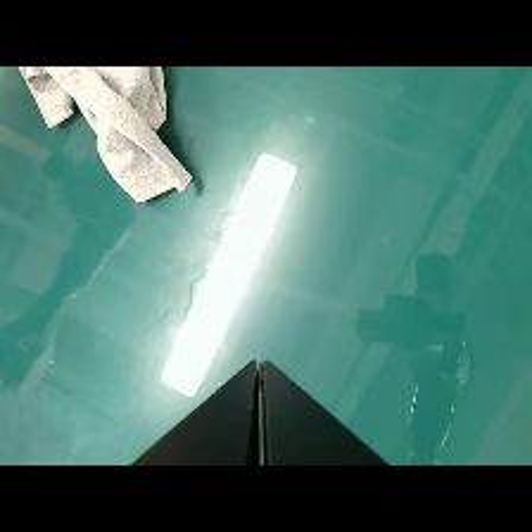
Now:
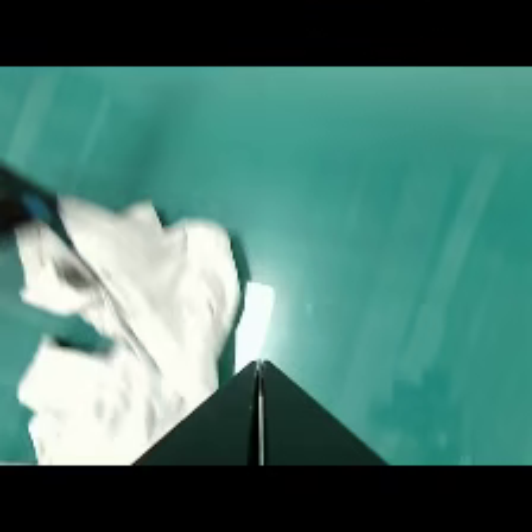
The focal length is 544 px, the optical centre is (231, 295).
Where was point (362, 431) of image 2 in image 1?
[419, 398]
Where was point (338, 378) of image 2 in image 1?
[402, 335]
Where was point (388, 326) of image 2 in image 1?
[475, 283]
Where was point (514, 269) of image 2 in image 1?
out of view
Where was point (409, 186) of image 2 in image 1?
out of view
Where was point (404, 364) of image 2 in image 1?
[486, 331]
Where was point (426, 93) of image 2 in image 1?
out of view
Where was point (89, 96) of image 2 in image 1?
out of view
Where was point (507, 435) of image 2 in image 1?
out of view
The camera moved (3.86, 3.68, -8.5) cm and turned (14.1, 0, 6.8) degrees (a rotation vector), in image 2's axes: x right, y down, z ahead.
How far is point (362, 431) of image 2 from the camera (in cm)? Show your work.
Match in image 1: (419, 398)
Lens distortion: small
With the camera's turn undone = (419, 398) rotated by (-14.1, 0, -6.8) degrees = (453, 520)
Shift in x = 453 - 362 = 91 px
Pixels from centre = 453 - 231 = 222 px
Depth = (focal length * move right - pixels from centre * move ahead) / shift = (544 * 3.86 - 222 * (-8.5)) / 91 = (2099.84 - (-1887)) / 91 = 3986.84 / 91 = 43.8 cm
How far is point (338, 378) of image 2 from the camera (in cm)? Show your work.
Match in image 1: (402, 335)
Lens distortion: small
With the camera's turn undone = (402, 335) rotated by (-14.1, 0, -6.8) degrees = (422, 453)
Shift in x = 422 - 338 = 84 px
Pixels from centre = 422 - 231 = 191 px
Depth = (focal length * move right - pixels from centre * move ahead) / shift = (544 * 3.86 - 191 * (-8.5)) / 84 = (2099.84 - (-1623.5)) / 84 = 3723.34 / 84 = 44.3 cm
